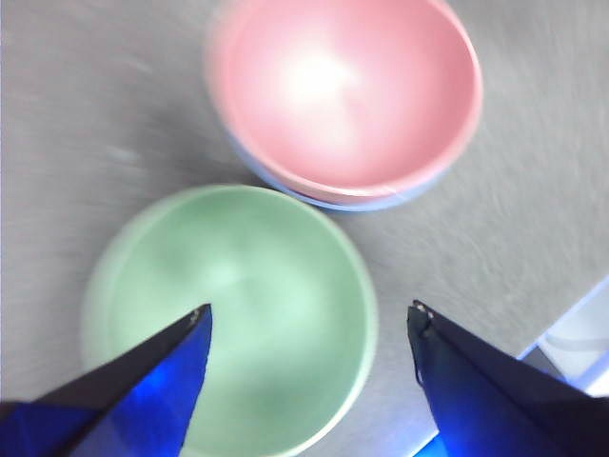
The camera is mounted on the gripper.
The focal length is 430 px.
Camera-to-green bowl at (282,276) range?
29.7 cm

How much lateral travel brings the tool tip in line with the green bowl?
left: 2.0 cm

